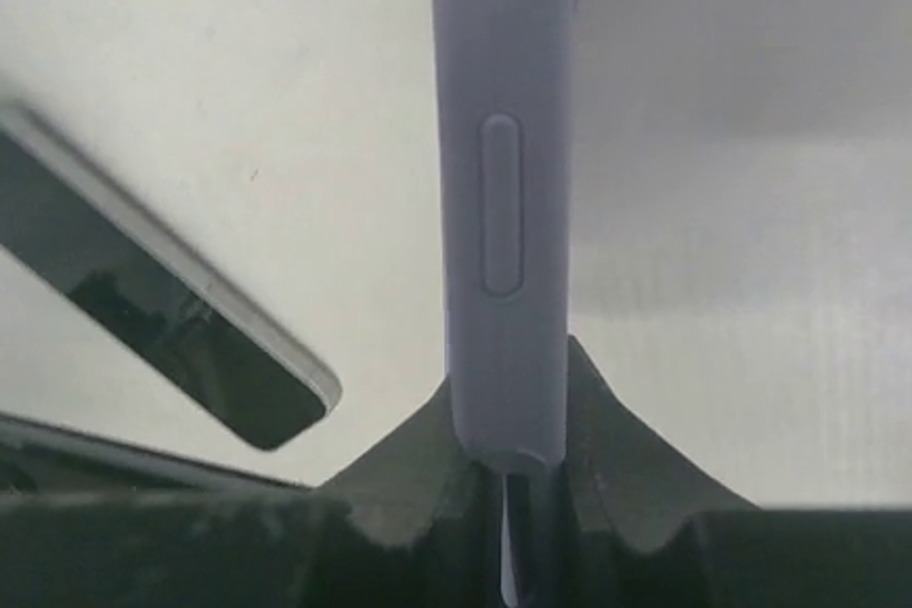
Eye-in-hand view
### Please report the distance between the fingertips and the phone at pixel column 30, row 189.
Around 20.9 cm

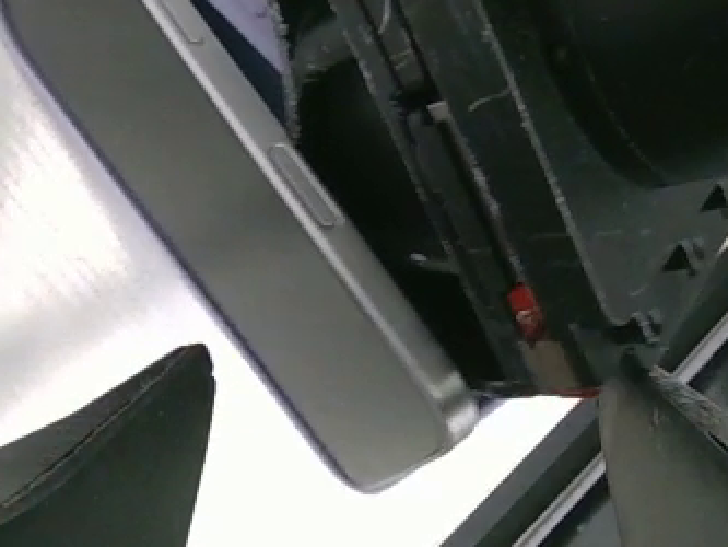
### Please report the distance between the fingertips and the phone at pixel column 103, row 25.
Around 9.0 cm

